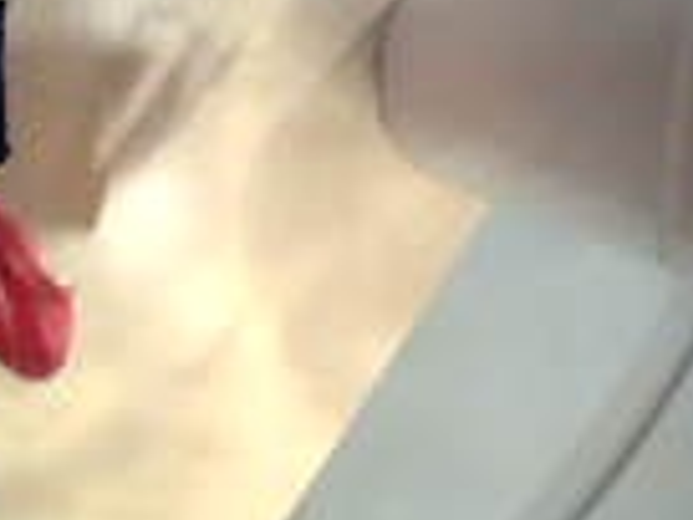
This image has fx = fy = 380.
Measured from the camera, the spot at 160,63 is 19.0 centimeters away.
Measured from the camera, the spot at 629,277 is 57.3 centimeters away.
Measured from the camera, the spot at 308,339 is 29.6 centimeters away.
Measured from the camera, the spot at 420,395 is 81.4 centimeters away.
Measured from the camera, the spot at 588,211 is 14.2 centimeters away.
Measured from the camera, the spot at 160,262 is 22.8 centimeters away.
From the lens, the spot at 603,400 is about 53.0 centimeters away.
